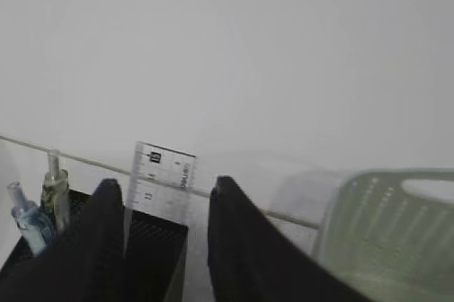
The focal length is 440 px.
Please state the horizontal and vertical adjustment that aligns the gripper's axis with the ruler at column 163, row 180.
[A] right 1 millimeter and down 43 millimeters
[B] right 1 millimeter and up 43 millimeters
A
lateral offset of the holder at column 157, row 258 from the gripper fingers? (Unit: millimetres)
left 2 millimeters
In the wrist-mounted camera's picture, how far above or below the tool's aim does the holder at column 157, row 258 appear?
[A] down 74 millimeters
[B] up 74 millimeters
A
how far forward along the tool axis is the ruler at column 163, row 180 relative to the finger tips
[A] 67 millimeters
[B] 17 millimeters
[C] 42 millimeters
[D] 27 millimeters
A
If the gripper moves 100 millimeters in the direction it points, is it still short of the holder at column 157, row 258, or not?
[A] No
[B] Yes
A
